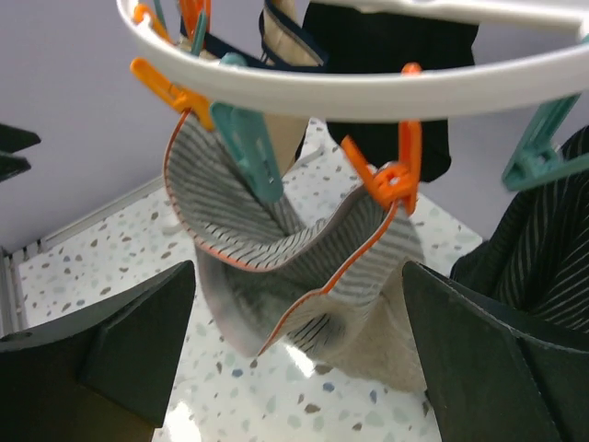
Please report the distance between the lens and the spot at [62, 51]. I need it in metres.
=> 0.620 m
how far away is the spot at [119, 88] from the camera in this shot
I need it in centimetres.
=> 70.4 cm
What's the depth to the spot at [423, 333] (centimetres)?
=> 12.4 cm
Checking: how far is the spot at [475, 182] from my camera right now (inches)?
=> 21.6 in
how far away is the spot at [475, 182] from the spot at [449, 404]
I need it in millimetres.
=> 512 mm
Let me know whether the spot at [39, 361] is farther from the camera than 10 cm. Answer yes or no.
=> No
